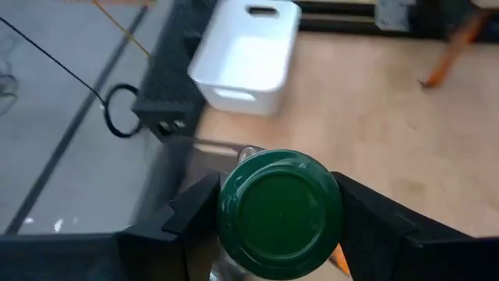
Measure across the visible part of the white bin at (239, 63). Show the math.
Actual span ≈ 14.2 cm
Edges: (200, 43), (289, 63)
Span in pixels = √((289 - 200)² + (63 - 43)²) = 91 px
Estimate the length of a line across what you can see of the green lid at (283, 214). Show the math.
Actual span ≈ 4.1 cm
Edges: (217, 214), (342, 214)
Span in pixels = 342 - 217 = 125 px
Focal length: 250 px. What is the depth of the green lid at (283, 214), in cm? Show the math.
Distance from the camera = focal length × actual span / span in pixels = 250 × 4.1 / 125 = 8.2 cm
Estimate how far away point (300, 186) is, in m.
0.079
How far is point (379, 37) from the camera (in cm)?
47.5
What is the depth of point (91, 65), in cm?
171.6
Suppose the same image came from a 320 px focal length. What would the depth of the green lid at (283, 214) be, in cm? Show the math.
Distance from the camera = focal length × actual span / span in pixels = 320 × 4.1 / 125 = 10.5 cm
